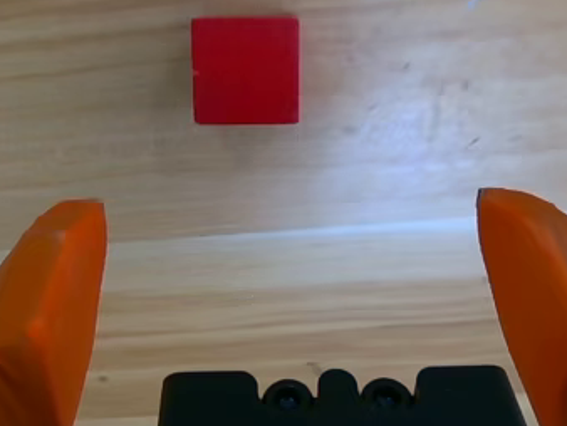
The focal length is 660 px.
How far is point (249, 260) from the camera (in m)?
0.31
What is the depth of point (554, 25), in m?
0.28
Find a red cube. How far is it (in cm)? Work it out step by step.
Position in the image: (244, 57)
Endpoints: (193, 70), (299, 70)
Apparent size = 299 - 193 = 106 px
True size ≈ 3.9 cm
Distance from the camera = focal length · true size / apparent size = 660 · 3.9 / 106 = 24.3 cm
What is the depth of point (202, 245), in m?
0.31
